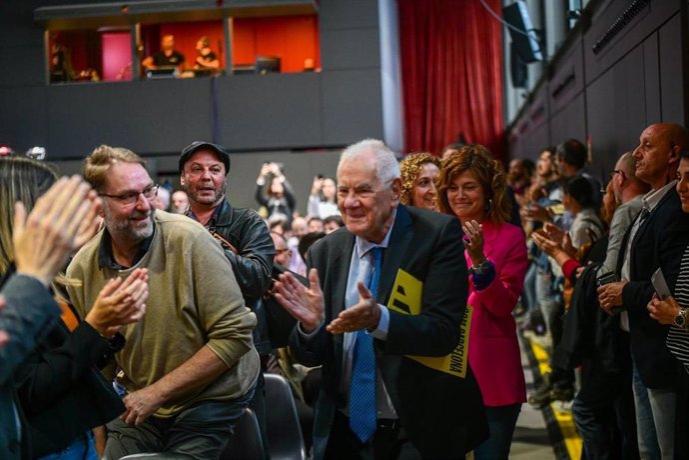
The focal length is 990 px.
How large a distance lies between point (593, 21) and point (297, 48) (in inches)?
318

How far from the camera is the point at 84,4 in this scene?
15.2 meters

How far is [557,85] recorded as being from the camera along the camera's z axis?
1058 cm

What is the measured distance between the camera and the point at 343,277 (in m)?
3.04

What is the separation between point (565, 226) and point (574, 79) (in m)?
2.85

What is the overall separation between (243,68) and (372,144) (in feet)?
41.4

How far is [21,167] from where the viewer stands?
7.99ft

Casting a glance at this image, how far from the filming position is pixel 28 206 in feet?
7.88

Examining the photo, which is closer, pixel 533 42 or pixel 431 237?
pixel 431 237

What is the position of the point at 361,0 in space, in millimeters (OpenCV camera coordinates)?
(272, -3565, 15336)

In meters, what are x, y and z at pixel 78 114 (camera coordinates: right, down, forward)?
(-4.15, -1.80, 15.37)

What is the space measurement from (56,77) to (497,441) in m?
13.2

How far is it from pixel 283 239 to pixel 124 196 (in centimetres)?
337

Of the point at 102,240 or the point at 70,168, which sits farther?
the point at 70,168

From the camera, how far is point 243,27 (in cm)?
1542

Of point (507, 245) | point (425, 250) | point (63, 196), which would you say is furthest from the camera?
point (507, 245)

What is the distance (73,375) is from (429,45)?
18.5m

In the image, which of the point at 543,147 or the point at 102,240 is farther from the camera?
the point at 543,147

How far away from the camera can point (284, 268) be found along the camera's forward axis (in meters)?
4.70

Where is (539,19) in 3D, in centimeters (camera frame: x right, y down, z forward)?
(271, -291, 1366)

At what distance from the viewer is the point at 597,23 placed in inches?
303

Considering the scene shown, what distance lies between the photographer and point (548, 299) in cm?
804

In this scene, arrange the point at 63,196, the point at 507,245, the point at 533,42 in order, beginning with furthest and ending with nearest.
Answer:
1. the point at 533,42
2. the point at 507,245
3. the point at 63,196
